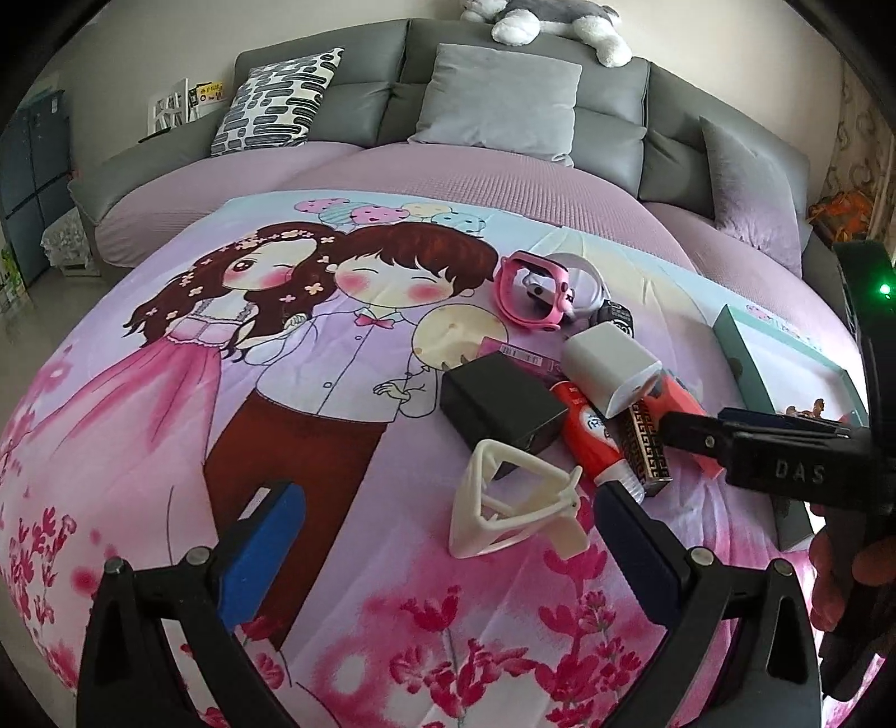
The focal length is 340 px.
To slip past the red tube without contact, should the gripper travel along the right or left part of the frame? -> Left.
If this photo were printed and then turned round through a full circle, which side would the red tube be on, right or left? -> Right.
